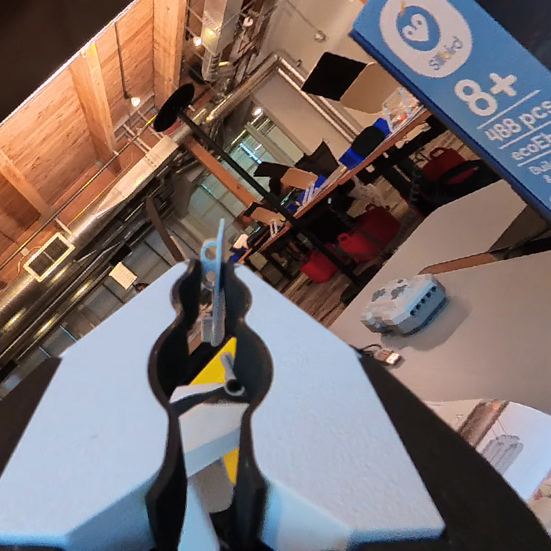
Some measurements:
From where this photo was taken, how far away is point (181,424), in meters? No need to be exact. I'd estimate 0.16 meters.
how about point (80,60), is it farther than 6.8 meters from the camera Nope
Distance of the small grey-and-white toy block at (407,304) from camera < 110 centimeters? Yep
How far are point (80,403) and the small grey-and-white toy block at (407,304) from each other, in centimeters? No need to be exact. Roughly 43 centimeters.
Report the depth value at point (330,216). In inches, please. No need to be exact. Around 158 inches.
